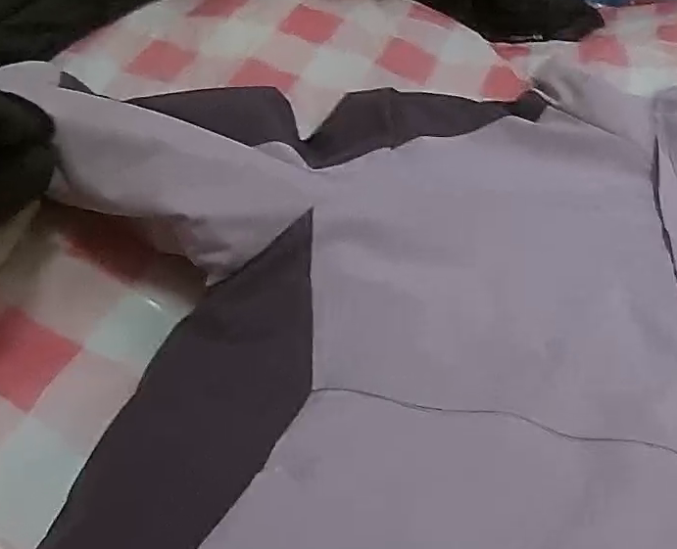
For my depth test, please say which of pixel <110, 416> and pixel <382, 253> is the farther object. Pixel <382, 253> is more distant.
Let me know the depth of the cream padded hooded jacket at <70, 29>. I don't see any cream padded hooded jacket in this image.
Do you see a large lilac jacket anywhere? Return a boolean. true
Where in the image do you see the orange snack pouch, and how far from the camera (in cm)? No orange snack pouch in view, so I can't say.
